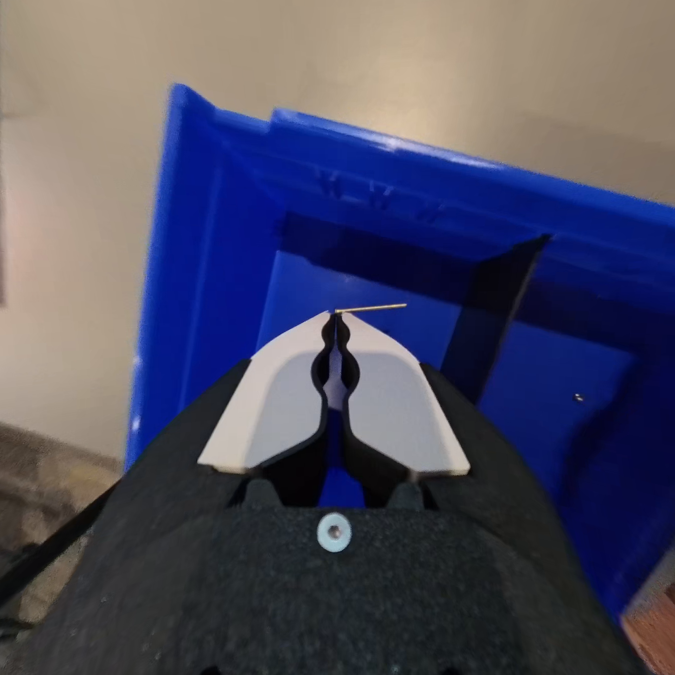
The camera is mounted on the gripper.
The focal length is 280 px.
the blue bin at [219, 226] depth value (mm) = 133
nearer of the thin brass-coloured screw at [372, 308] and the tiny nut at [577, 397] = thin brass-coloured screw
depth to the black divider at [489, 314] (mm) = 145
